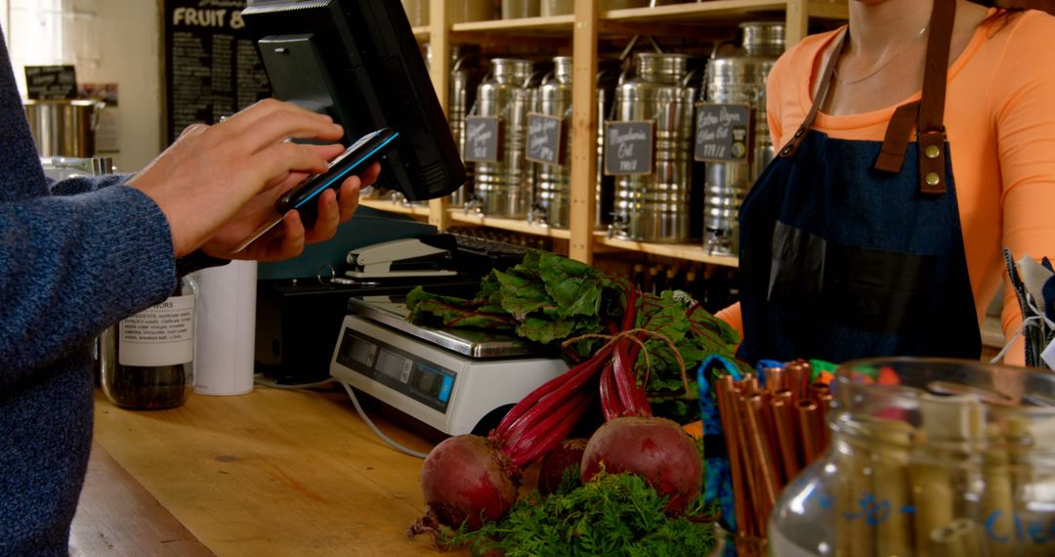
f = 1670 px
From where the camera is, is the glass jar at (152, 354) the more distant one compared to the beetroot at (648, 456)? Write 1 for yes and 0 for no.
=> 1
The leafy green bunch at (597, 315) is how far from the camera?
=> Estimated at 1.57 meters.
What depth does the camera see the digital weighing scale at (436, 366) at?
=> It's roughly 1.58 meters from the lens.
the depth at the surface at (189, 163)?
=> 1.19 meters from the camera.
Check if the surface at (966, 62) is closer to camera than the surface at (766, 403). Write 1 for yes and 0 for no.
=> 0
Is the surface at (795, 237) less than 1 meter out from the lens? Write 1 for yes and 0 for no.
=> 0
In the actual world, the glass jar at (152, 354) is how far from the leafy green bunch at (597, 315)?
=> They're about 0.45 meters apart.
